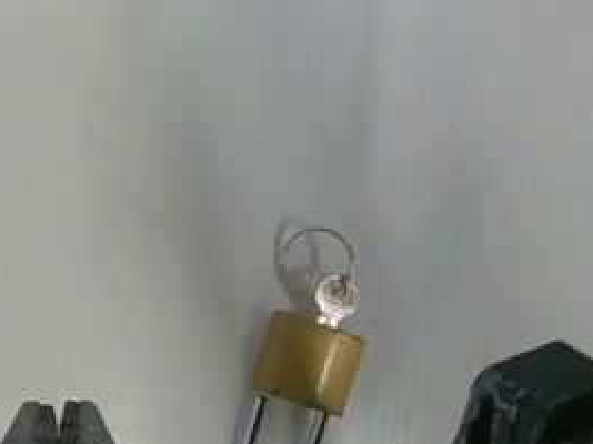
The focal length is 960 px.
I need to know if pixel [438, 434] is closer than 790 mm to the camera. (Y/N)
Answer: Y
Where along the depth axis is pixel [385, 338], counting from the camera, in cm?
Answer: It's roughly 32.7 cm from the lens.
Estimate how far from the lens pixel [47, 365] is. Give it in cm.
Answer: It's roughly 28.1 cm from the lens.
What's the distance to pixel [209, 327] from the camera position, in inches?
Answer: Roughly 11.9 in from the viewpoint.
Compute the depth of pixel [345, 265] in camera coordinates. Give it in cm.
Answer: Pixel [345, 265] sits about 32.4 cm away.
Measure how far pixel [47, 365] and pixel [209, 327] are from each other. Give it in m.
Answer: Around 0.053 m, point to point.
